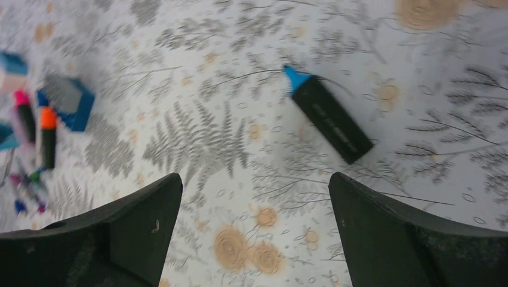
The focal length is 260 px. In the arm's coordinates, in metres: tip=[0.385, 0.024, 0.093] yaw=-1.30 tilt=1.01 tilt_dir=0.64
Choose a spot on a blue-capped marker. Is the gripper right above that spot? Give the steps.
Blue-capped marker: at (316, 101)
Going straight down, the gripper lands at: (304, 170)
Offset right in the picture ≈ 0.016 m
Offset up in the picture ≈ 0.055 m
Picture right, in the arm's axes = (cos(yaw), sin(yaw)) = (cos(-1.30), sin(-1.30)) = (0.267, -0.964)
Picture up, in the arm's axes = (-sin(yaw), cos(yaw)) = (0.964, 0.267)
Move = offset right × picture right + offset up × picture up = 0.016 × (0.267, -0.964) + 0.055 × (0.964, 0.267) = (0.057, -0.001) m
New position = tip + move = (0.385, 0.024) + (0.057, -0.001) = (0.442, 0.023) m
Distance to move = √(0.057² + (-0.001)²) = 0.057 m
Lined up (within 0.02 m)? 0.057 ≥ 0.02, so no
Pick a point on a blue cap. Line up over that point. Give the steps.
Blue cap: at (299, 79)
Going straight down, the gripper lands at: (304, 170)
Offset right in the picture ≈ 0.002 m
Offset up in the picture ≈ 0.075 m
Picture right, in the arm's axes = (cos(yaw), sin(yaw)) = (cos(-1.30), sin(-1.30)) = (0.267, -0.964)
Picture up, in the arm's axes = (-sin(yaw), cos(yaw)) = (0.964, 0.267)
Move = offset right × picture right + offset up × picture up = 0.002 × (0.267, -0.964) + 0.075 × (0.964, 0.267) = (0.073, 0.018) m
New position = tip + move = (0.385, 0.024) + (0.073, 0.018) = (0.458, 0.042) m
Distance to move = √(0.073² + 0.018²) = 0.075 m
Already lined up (within 0.02 m)? 0.075 ≥ 0.02, so no
